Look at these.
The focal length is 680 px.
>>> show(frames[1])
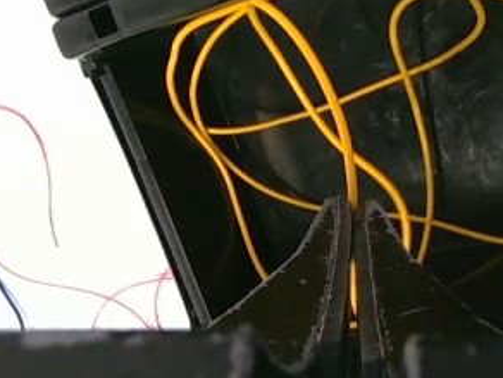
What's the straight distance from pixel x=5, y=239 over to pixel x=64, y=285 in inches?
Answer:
1.4 in.
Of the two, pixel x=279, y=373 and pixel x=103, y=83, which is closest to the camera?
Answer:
Pixel x=279, y=373.
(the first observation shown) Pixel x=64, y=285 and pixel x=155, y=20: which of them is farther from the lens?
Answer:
Pixel x=64, y=285.
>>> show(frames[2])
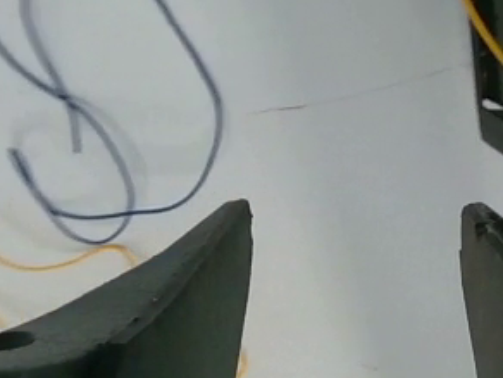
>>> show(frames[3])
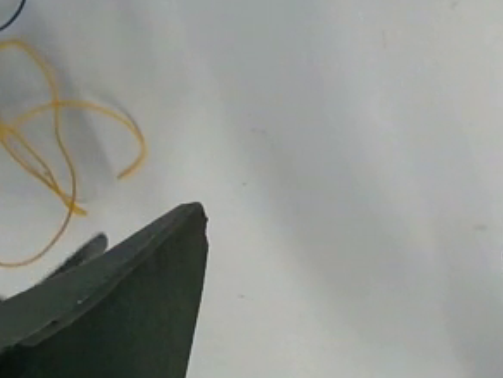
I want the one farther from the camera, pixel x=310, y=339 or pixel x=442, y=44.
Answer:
Pixel x=310, y=339.
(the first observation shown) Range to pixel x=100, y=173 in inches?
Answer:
11.6 in.
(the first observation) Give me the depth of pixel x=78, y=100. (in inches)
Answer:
11.3 in.
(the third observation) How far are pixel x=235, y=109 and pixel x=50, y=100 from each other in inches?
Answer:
4.4 in.
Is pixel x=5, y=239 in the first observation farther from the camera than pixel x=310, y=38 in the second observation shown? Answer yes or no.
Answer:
Yes.
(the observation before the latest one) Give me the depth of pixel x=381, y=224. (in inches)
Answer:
11.7 in.
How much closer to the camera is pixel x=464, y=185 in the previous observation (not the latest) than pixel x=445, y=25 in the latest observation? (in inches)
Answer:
2.2 in.
